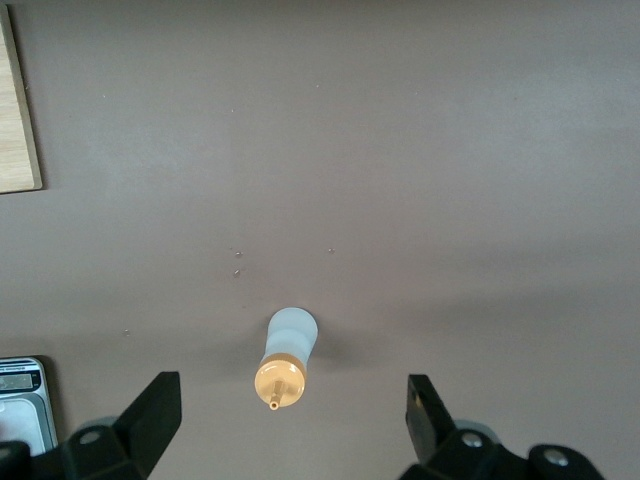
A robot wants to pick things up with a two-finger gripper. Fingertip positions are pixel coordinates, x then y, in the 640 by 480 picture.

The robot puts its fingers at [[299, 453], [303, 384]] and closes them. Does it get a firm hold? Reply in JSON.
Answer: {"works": false, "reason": "finger_hits_object"}

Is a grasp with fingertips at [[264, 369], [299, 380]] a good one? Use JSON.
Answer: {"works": false, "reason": "too_narrow"}

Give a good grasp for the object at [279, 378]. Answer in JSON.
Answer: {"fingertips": [[249, 366], [314, 382]]}

